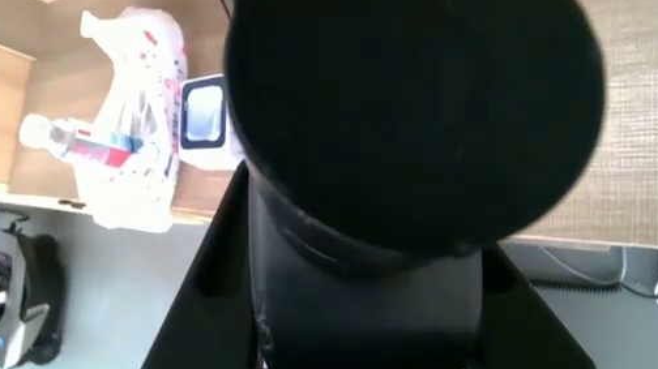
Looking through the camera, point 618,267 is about 86 cm away.
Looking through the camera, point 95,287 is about 179 cm away.
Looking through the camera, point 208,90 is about 52 cm away.
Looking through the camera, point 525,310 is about 8 cm away.
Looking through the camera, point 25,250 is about 176 cm away.
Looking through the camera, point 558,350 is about 8 cm away.
